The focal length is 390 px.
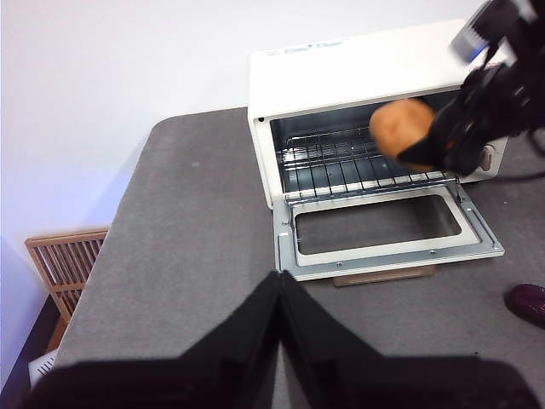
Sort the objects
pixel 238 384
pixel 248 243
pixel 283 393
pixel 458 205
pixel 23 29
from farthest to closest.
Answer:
pixel 23 29, pixel 248 243, pixel 458 205, pixel 283 393, pixel 238 384

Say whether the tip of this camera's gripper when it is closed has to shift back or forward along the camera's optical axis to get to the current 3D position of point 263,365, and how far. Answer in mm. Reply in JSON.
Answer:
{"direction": "back", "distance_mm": 32}

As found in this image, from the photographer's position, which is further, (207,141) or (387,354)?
(207,141)

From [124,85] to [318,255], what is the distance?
668 millimetres

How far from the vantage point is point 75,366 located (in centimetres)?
5.7

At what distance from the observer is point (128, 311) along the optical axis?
557mm

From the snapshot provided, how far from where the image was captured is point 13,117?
0.97 meters

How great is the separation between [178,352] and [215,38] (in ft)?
2.12

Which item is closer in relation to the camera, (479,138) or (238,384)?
(238,384)

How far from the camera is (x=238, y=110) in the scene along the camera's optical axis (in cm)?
93.8

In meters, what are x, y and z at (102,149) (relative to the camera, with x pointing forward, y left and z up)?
(1.038, 0.470, 0.149)

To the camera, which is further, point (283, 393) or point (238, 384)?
point (283, 393)

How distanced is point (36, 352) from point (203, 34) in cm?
128.7

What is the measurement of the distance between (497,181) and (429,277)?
235 millimetres

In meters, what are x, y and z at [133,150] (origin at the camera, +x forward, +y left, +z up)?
(1.037, 0.389, 0.146)

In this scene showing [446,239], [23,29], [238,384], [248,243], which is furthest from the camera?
[23,29]

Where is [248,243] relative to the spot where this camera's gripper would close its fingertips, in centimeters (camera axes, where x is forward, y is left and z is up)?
(49.5, 5.0, -3.2)

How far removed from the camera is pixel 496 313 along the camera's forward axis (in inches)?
18.61

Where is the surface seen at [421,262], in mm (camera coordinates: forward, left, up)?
(487, -180, -71)

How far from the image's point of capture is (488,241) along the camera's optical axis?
19.47 inches

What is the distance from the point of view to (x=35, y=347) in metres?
1.41

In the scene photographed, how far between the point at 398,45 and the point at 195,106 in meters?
0.53

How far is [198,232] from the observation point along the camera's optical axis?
0.65 metres

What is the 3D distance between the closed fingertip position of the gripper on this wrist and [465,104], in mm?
347

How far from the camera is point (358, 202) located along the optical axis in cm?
59.9

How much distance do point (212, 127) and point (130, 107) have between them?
22.5 cm

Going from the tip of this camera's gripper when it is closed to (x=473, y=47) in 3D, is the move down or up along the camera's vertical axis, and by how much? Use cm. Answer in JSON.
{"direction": "up", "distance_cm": 18.0}
